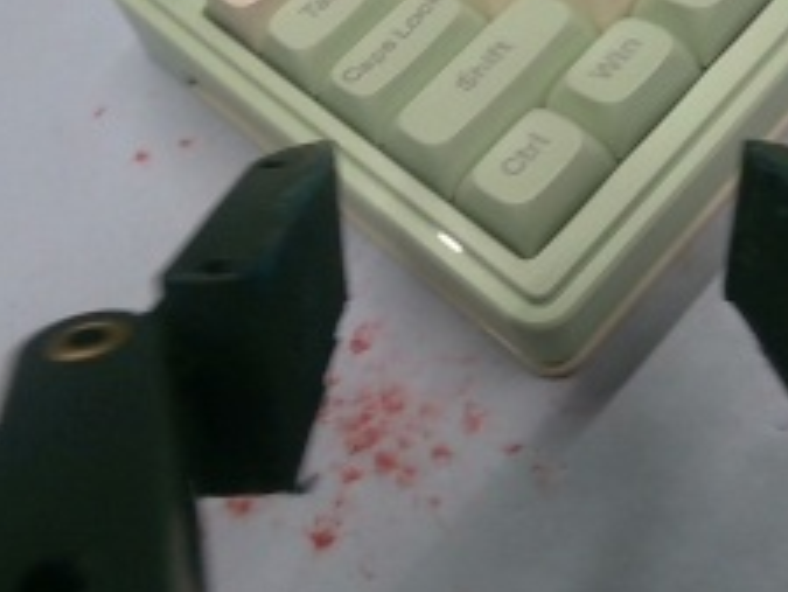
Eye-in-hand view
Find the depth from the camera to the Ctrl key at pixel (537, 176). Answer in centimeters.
Close to 12.1 centimeters.
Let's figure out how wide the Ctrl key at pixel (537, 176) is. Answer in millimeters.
My estimate is 22 millimeters.
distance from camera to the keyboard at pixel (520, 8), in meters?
0.138 meters or so.
